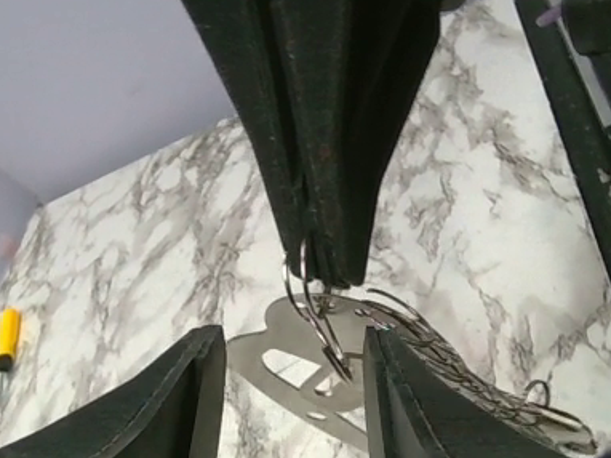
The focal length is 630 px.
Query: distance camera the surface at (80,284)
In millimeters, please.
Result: 726 mm or so.
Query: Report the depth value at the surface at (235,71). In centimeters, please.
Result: 14.0 cm or so.
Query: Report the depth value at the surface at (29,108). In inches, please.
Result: That's 33.2 in.
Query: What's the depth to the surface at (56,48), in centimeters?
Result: Its depth is about 78.0 cm.
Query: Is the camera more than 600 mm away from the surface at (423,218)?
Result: No.
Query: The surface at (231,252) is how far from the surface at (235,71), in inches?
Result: Around 19.0 in.
